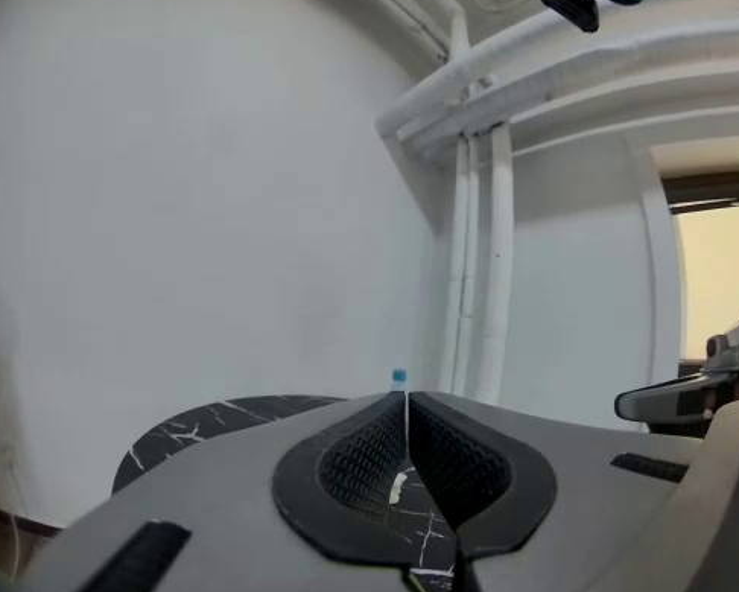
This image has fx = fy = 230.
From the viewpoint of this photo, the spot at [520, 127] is 79.0 centimetres away.
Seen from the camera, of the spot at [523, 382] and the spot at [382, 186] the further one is the spot at [382, 186].
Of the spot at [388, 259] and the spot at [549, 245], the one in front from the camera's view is the spot at [549, 245].
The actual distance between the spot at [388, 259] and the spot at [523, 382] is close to 80.5 centimetres.
